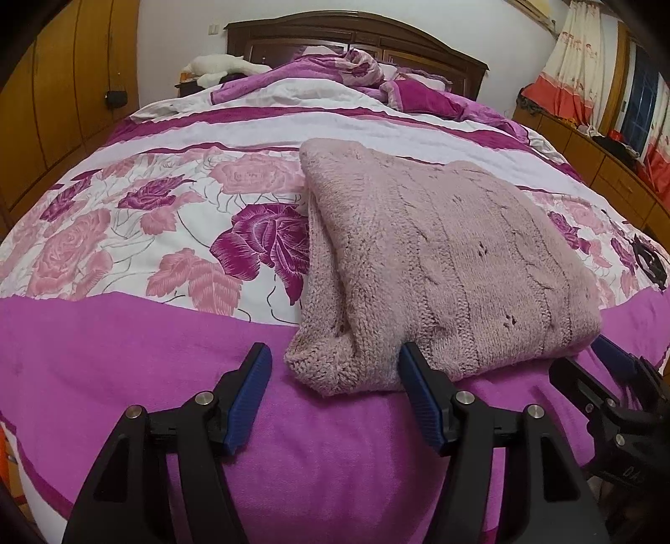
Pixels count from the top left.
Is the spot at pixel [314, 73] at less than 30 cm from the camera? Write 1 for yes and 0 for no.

0

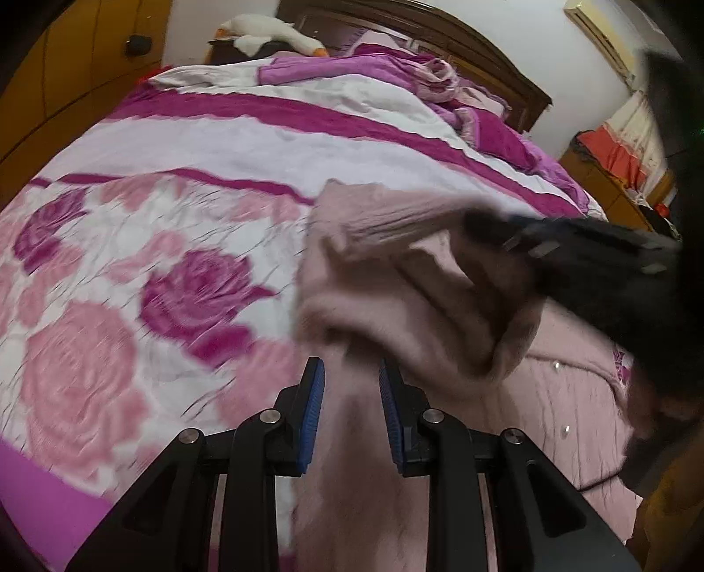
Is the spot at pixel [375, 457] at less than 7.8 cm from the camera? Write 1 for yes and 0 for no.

0

